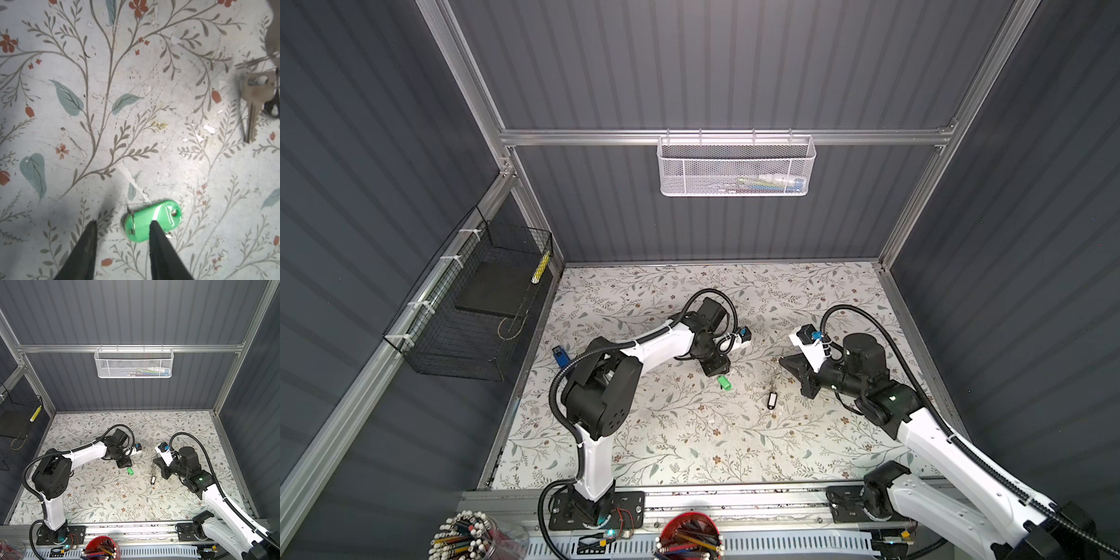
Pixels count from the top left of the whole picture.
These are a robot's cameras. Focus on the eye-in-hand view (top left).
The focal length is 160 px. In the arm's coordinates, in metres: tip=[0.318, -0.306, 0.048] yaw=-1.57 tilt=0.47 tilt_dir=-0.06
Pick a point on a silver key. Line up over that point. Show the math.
Silver key: pixel (253, 104)
Where the gripper would land: (119, 206)
Error right in the image ≈ 0.113 m
Error up in the image ≈ 0.080 m
Image right, in the arm's axes = (cos(yaw), sin(yaw)) = (cos(-1.57), sin(-1.57)) = (0.001, -1.000)
Image up, in the arm's axes = (-sin(yaw), cos(yaw)) = (1.000, 0.001)
Move = error right * image right + error up * image up = 0.113 * (0.001, -1.000) + 0.080 * (1.000, 0.001) = (0.080, -0.113) m
Goal = tip + move = (0.318, -0.306) + (0.080, -0.113) = (0.398, -0.419) m
Length of the move = sqrt(0.080^2 + (-0.113)^2) = 0.138 m
Lined up to begin with (within 0.02 m)? 0.138 >= 0.02, so no
